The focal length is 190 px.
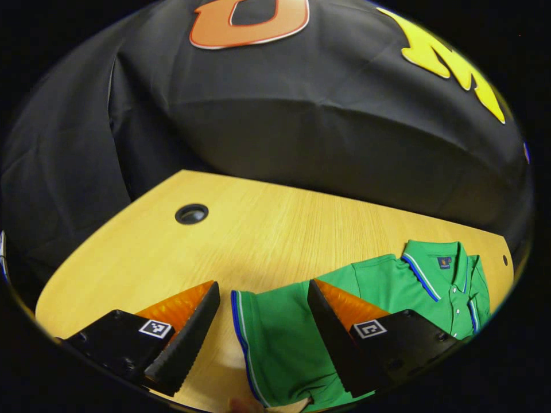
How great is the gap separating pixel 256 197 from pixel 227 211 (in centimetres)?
6.2

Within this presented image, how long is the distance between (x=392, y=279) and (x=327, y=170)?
0.22 meters

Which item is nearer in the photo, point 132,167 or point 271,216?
point 271,216

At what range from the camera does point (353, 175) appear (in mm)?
293

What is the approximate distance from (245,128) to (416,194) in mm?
344

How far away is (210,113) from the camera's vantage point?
28.5 centimetres

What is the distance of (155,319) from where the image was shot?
0.225 ft

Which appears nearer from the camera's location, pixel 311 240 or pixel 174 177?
pixel 311 240

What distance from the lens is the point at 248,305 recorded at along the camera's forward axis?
0.13m

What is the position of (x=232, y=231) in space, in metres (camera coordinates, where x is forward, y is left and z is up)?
(0.221, 0.053, -0.035)

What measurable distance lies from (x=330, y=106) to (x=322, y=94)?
25 millimetres

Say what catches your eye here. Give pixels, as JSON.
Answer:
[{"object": "collar", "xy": [444, 262]}]

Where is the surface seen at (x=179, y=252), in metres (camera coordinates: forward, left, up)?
(0.179, 0.106, -0.059)

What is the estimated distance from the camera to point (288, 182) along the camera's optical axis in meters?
0.34

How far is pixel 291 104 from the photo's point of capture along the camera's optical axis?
24.6cm

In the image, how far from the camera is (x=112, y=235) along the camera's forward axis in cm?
18.1

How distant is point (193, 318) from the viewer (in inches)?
3.27

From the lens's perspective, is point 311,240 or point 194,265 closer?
point 194,265
